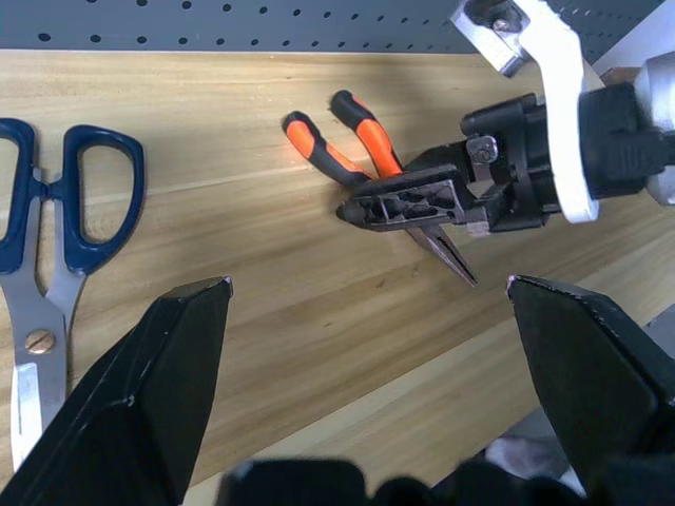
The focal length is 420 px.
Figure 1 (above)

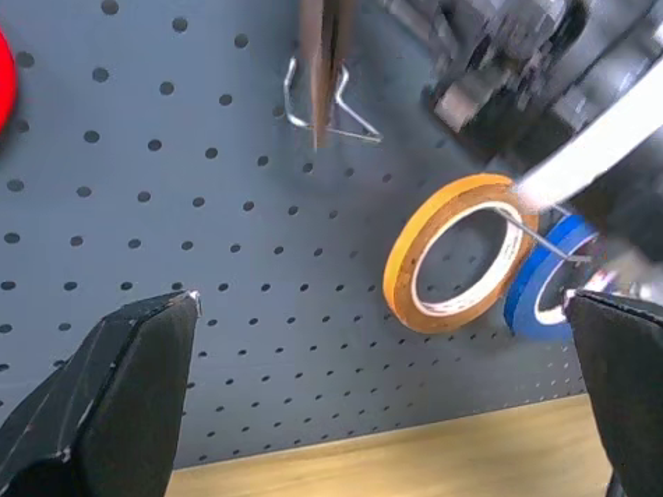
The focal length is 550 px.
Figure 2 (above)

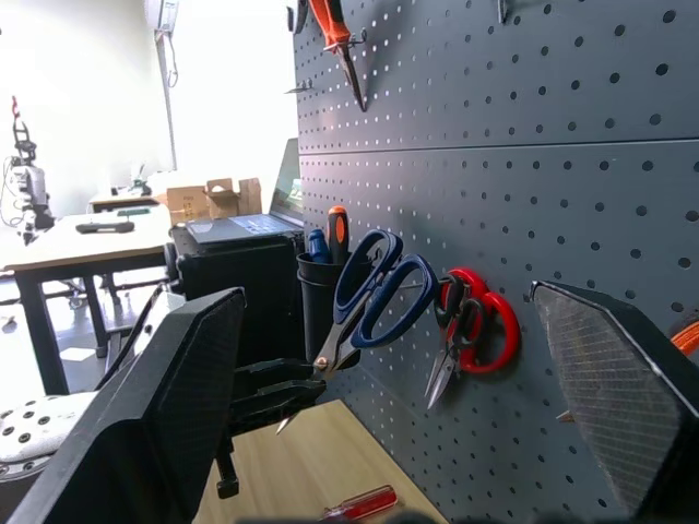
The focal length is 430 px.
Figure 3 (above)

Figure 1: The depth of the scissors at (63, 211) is 190 millimeters.
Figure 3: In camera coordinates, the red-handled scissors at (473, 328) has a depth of 341 millimeters.
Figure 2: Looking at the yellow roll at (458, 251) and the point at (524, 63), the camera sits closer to the point at (524, 63).
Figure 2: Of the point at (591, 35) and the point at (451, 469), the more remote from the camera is the point at (451, 469).
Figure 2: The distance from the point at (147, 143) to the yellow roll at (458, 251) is 197 millimeters.
